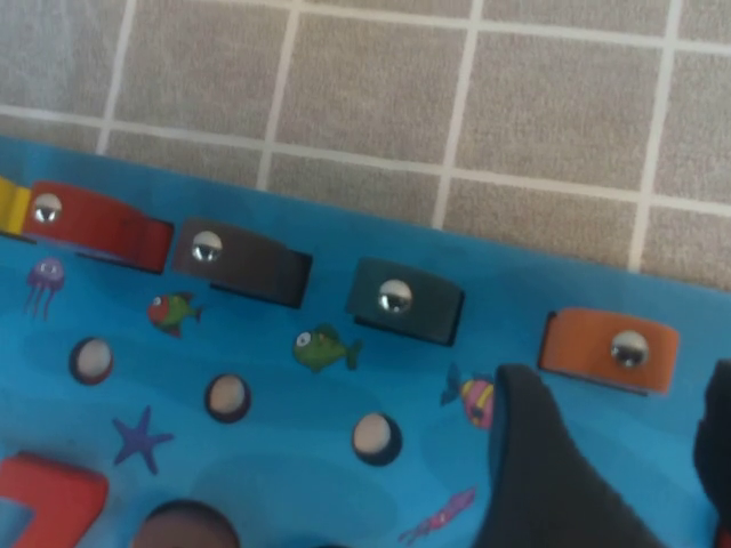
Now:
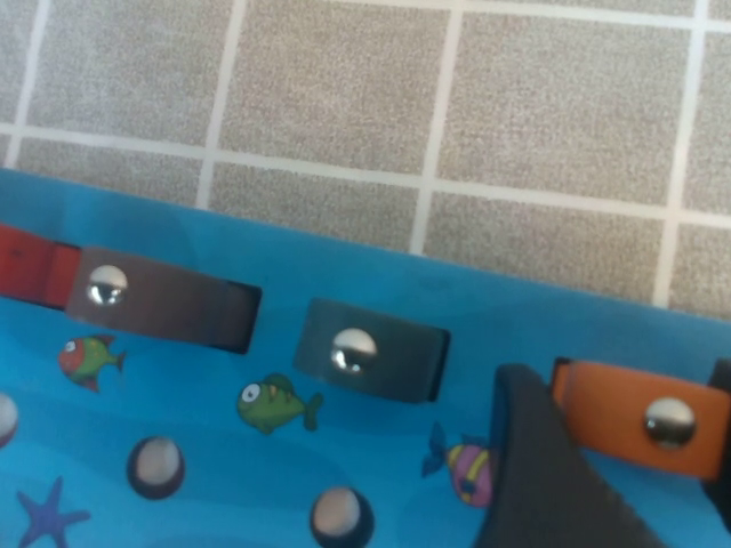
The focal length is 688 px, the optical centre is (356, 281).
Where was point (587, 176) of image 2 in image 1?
[577, 167]
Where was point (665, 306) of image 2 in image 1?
[637, 272]
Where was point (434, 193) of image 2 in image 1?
[452, 179]
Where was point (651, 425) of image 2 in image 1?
[615, 351]
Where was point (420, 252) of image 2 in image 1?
[441, 228]
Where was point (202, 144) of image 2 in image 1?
[262, 138]
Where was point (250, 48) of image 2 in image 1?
[301, 59]
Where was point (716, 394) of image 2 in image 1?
[665, 329]
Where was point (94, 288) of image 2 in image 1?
[197, 248]
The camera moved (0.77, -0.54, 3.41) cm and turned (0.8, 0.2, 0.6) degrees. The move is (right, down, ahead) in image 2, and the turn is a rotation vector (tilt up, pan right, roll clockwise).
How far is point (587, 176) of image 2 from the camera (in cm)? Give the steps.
Match in image 1: (577, 167)
Lens distortion: small
Without the rotation = (577, 167) rotated by (-0.8, -0.2, -0.6) degrees = (573, 175)
Shift in x = 573 - 587 = -14 px
Pixels from centre = 573 - 356 = 217 px
Depth = (focal length * move right - pixels from centre * move ahead) / shift = (688 * 0.77 - 217 * 3.41) / (-14) = (529.76 - 739.97) / (-14) = -210.21 / (-14) = 15.0 cm
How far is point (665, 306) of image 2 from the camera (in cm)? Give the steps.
Match in image 1: (637, 272)
Lens distortion: small
Without the rotation = (637, 272) rotated by (-0.8, -0.2, -0.6) degrees = (634, 279)
Shift in x = 634 - 665 = -31 px
Pixels from centre = 634 - 356 = 278 px
Depth = (focal length * move right - pixels from centre * move ahead) / shift = (688 * 0.77 - 278 * 3.41) / (-31) = (529.76 - 947.98) / (-31) = -418.22 / (-31) = 13.5 cm
